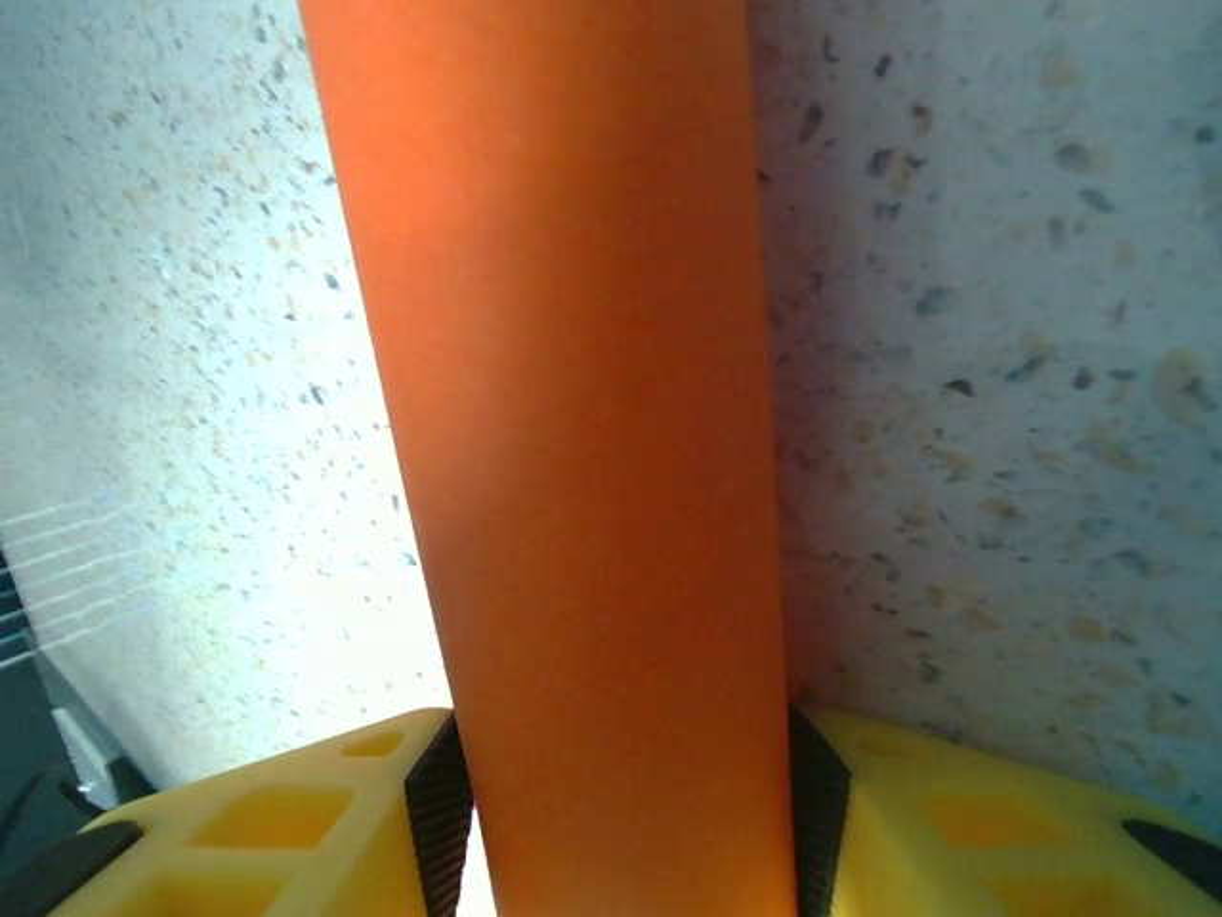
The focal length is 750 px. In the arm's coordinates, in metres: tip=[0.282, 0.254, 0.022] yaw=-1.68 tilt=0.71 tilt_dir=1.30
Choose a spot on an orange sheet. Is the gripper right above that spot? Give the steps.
Orange sheet: at (545, 157)
Going straight down, the gripper lands at: (624, 744)
Error right in the picture ≈ 0.002 m
Error up in the picture ≈ 0.067 m
Picture right, in the arm's axes = (cos(yaw), sin(yaw)) = (cos(-1.68), sin(-1.68)) = (-0.109, -0.994)
Picture up, in the arm's axes = (-sin(yaw), cos(yaw)) = (0.994, -0.109)
Move = error right * picture right + error up * picture up = 0.002 * (-0.109, -0.994) + 0.067 * (0.994, -0.109) = (0.066, -0.009) m
Target = tip + move = (0.282, 0.254) + (0.066, -0.009) = (0.348, 0.245) m
Length of the move = sqrt(0.066^2 + (-0.009)^2) = 0.067 m
Lined up (within 0.02 m)? 0.067 >= 0.02, so no
